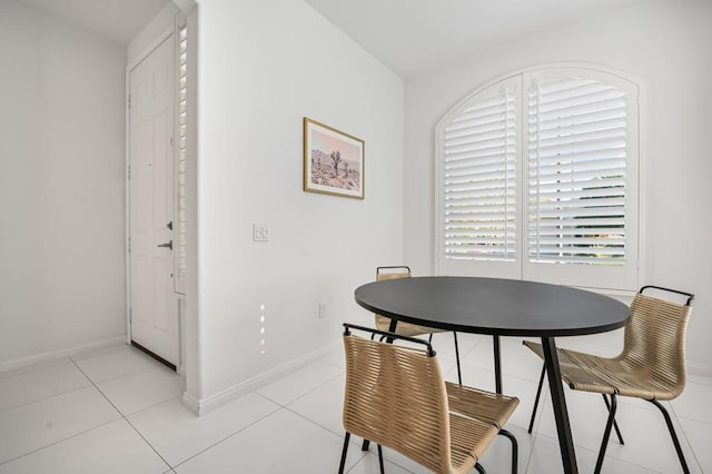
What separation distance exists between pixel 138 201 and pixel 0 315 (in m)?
1.26

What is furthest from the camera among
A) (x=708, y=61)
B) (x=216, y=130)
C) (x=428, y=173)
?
(x=428, y=173)

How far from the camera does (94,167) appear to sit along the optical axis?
9.45ft

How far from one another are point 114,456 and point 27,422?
0.73m

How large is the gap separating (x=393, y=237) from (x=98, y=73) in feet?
10.7

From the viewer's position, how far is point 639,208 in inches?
98.2

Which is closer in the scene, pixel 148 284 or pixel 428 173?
pixel 148 284

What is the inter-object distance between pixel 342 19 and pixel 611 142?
2491 mm

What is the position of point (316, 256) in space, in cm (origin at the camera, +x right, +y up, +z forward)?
(-33, -16, 265)

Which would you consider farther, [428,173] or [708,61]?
[428,173]

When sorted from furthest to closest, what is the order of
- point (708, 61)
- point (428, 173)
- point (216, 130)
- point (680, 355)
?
point (428, 173), point (708, 61), point (216, 130), point (680, 355)

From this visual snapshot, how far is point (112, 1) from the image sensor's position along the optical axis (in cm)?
246

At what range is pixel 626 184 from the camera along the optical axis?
2.54 metres

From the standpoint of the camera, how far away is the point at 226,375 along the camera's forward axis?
6.53 ft

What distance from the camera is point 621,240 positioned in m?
2.55

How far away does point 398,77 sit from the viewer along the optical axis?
372cm

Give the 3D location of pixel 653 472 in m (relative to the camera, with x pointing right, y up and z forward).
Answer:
(1.32, -1.04, 1.40)

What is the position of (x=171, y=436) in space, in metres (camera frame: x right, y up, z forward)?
(-0.96, -1.04, 1.64)

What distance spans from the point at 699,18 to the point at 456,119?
183cm

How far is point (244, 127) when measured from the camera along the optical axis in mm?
2086

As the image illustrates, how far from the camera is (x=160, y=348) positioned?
262 centimetres

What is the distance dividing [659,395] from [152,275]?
3.34m

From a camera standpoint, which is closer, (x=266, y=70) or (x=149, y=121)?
(x=266, y=70)
